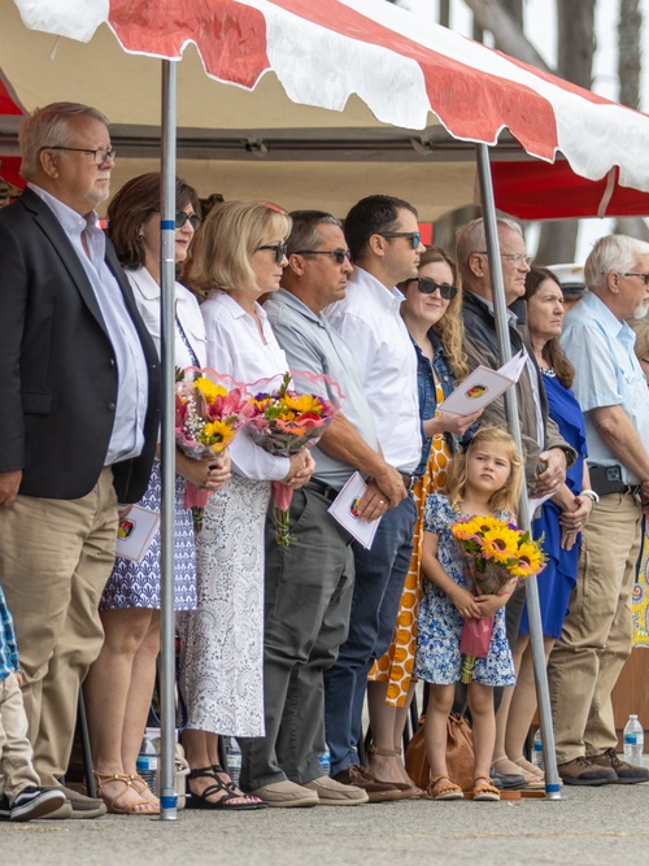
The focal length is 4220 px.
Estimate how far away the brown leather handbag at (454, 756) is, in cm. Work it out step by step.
Edge pixels: (423, 716), (423, 790)
Physical size ~ 29.3 cm
Size in the image = 790 - 716 = 74 px
Depth = focal length * physical size / size in the image = 4220 * 29.3 / 74 = 1670.9 cm
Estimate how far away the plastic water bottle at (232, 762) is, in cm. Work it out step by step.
Edge pixels: (231, 737), (235, 783)
Physical size ~ 18.0 cm
Size in the image = sqrt((235 - 231)**2 + (783 - 737)**2) = 46 px
Depth = focal length * physical size / size in the image = 4220 * 18.0 / 46 = 1651.3 cm
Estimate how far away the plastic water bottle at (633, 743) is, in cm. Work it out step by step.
Edge pixels: (634, 714), (633, 765)
Physical size ~ 24.8 cm
Size in the image = sqrt((634 - 633)**2 + (765 - 714)**2) = 51 px
Depth = focal length * physical size / size in the image = 4220 * 24.8 / 51 = 2052.1 cm
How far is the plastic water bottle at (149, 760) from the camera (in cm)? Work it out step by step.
Edge pixels: (154, 727), (149, 789)
Physical size ~ 22.4 cm
Size in the image = sqrt((154 - 149)**2 + (789 - 727)**2) = 62 px
Depth = focal length * physical size / size in the image = 4220 * 22.4 / 62 = 1524.6 cm
